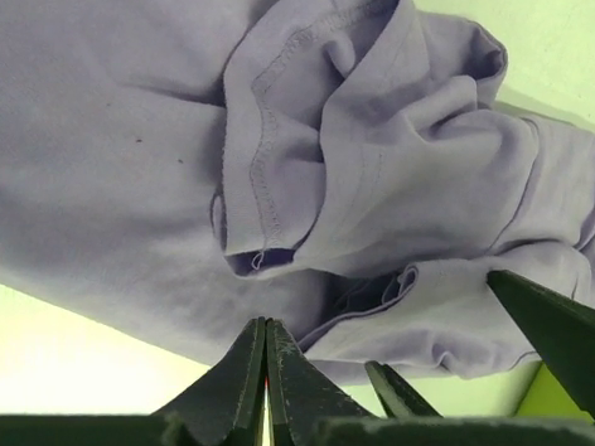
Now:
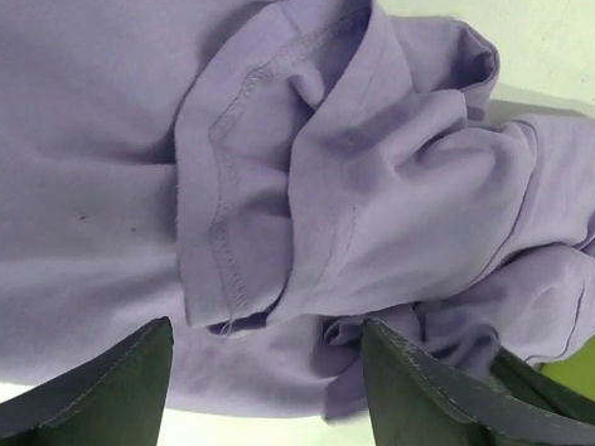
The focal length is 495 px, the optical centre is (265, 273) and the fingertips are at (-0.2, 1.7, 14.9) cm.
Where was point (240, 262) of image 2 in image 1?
[275, 197]
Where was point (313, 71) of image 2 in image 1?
[347, 40]
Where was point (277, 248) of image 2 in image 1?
[309, 189]
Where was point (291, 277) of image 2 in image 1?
[321, 213]
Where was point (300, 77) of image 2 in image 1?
[336, 43]
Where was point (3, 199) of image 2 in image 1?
[72, 114]
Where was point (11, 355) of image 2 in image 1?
[59, 265]
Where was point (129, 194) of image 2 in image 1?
[180, 127]
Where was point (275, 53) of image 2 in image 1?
[316, 18]
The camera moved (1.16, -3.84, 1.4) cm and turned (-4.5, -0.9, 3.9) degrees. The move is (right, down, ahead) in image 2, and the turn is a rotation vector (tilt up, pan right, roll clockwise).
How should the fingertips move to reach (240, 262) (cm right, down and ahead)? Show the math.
In image 1: (275, 197)
Lens distortion: small
Without the rotation = (275, 197) rotated by (4.5, 0.9, -3.9) degrees = (276, 156)
Shift in y = 156 - 262 = -106 px
Pixels from centre = 156 - 273 = -117 px
Depth = (focal length × move down - pixels from centre × move ahead) / shift = (495 × (-3.84) - (-117) × 1.4) / (-106) = (-1900.8 - (-163.8)) / (-106) = -1737 / (-106) = 16.4 cm
Right of the camera = (x - centre x) × depth / focal length = (240 - 265) × 16.4 / 495 = -0.8 cm
Down from the camera = (y - centre y) × depth / focal length = (262 - 273) × 16.4 / 495 = -0.4 cm
Offset = (right, down, depth) - fingertips = (-0.8, -0.4, 16.4) - (-0.2, 1.7, 14.9) = (-0.6, -2.1, 1.5) cm
If I closed now, would that point be between the fingertips? no
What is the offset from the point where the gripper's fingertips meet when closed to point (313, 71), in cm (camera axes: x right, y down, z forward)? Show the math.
In image 1: (347, 40)
Lens distortion: small
Without the rotation = (347, 40) rotated by (4.5, 0.9, -3.9) degrees = (341, -16)
Shift in y = -16 - 71 = -87 px
Pixels from centre = -16 - 273 = -289 px
Depth = (focal length × move down - pixels from centre × move ahead) / shift = (495 × (-3.84) - (-289) × 1.4) / (-87) = (-1900.8 - (-404.6)) / (-87) = -1496.2 / (-87) = 17.2 cm
Right of the camera = (x - centre x) × depth / focal length = (313 - 265) × 17.2 / 495 = 1.7 cm
Down from the camera = (y - centre y) × depth / focal length = (71 - 273) × 17.2 / 495 = -7.0 cm
Offset = (right, down, depth) - fingertips = (1.7, -7.0, 17.2) - (-0.2, 1.7, 14.9) = (1.9, -8.7, 2.3) cm
If I closed now, would that point be between the fingertips? no
